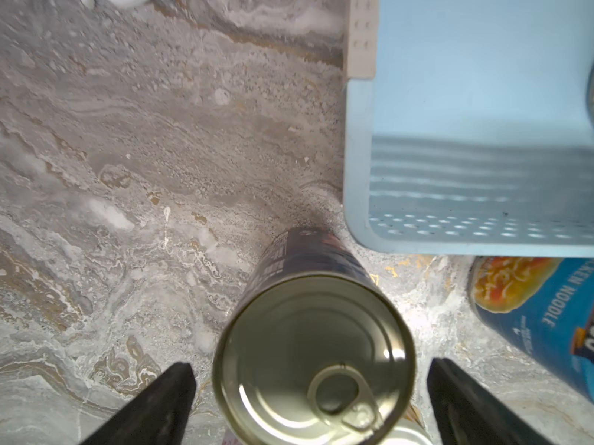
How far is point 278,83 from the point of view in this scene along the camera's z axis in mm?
176

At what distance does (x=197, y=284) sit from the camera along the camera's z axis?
0.196 m

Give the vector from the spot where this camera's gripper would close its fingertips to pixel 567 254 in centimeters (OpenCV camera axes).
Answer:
(11.5, -3.9, 0.9)

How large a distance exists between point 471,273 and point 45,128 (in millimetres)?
326

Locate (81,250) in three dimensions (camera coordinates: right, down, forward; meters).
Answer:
(-0.158, 0.019, 0.193)

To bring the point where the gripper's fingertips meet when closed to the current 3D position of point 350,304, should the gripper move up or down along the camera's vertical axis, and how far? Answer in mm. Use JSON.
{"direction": "up", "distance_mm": 25}

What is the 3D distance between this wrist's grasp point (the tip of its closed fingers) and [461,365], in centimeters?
18.7

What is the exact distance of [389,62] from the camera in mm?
169

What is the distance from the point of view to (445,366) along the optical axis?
0.085 m

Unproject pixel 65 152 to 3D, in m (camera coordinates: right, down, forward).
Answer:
(-0.160, -0.045, 0.184)

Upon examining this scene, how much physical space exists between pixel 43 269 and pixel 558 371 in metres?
0.340

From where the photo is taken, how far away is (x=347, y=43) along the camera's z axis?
97 mm

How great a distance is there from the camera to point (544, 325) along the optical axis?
13.1cm

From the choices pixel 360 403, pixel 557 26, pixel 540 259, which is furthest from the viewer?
pixel 557 26

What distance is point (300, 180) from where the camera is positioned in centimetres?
18.5

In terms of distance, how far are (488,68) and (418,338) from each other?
7.77 inches

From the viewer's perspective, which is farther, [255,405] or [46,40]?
[46,40]

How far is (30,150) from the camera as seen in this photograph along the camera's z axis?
0.184 m

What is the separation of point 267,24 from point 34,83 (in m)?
0.159

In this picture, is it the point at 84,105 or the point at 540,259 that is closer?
the point at 540,259

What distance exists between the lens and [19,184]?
187 millimetres

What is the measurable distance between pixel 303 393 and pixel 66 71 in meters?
0.234

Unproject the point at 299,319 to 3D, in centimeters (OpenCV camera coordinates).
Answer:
(0.1, 3.1, 8.6)

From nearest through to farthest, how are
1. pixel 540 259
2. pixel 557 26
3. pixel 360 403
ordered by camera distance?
pixel 360 403 → pixel 540 259 → pixel 557 26

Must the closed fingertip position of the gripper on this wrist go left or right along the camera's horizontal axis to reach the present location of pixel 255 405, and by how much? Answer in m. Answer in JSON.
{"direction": "left", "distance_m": 0.020}

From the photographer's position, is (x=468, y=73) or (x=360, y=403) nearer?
(x=360, y=403)

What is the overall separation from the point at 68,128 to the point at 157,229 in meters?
0.085
